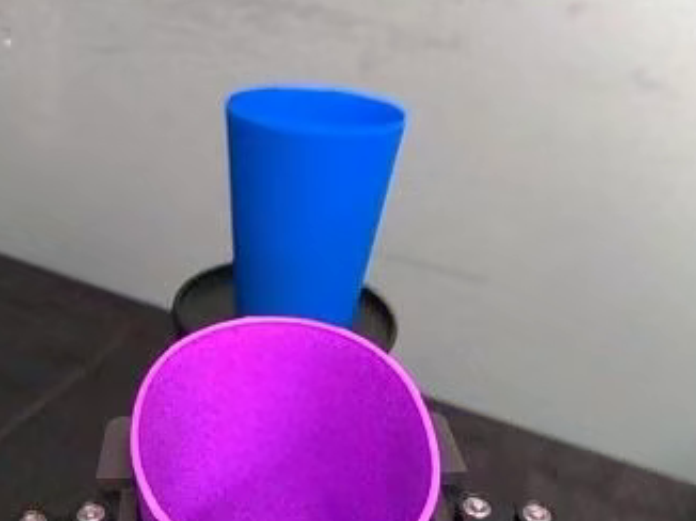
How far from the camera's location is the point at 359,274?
0.303 m

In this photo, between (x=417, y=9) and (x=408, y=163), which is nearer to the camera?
(x=417, y=9)

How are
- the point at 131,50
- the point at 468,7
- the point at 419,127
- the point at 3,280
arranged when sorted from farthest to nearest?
the point at 131,50 → the point at 419,127 → the point at 468,7 → the point at 3,280

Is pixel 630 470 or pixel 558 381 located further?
pixel 558 381

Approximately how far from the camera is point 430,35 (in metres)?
0.668

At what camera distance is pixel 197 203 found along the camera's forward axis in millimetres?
811

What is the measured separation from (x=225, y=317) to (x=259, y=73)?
0.458m

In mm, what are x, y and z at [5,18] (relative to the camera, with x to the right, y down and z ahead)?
(-356, -253, 820)

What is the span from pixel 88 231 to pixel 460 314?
0.400 m

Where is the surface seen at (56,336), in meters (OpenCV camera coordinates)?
(-0.165, 0.044, 0.464)

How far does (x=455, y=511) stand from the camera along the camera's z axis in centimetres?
15.3

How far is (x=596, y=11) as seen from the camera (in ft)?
2.030

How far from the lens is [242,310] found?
31.1 cm

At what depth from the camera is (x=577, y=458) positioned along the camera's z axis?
440mm

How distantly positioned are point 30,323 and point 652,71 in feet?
1.499

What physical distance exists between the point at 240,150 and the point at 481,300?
19.10 inches

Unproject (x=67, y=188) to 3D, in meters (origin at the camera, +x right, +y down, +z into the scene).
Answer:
(-0.301, -0.076, 0.870)

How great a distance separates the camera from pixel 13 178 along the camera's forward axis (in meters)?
0.893

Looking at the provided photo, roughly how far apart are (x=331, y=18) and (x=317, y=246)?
451mm

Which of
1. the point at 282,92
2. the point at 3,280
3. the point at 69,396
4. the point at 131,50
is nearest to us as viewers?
the point at 282,92

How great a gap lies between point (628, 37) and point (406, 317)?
0.976ft

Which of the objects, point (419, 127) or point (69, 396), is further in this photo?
point (419, 127)

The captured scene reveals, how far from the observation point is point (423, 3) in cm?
66.0
